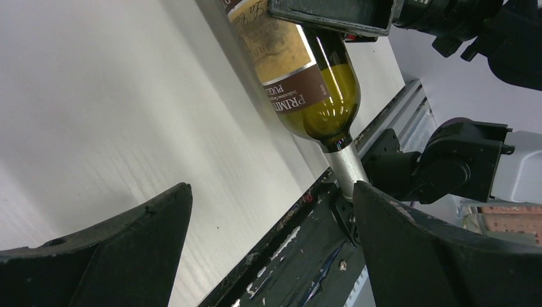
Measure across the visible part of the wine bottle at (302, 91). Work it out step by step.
Physical span ≈ 6.9 cm
Endpoints: (273, 106), (351, 67)
Span in pixels = sqrt((351 - 273)^2 + (106 - 67)^2) = 87 px
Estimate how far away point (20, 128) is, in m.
0.15
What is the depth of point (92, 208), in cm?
17.0
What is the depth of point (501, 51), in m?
0.22
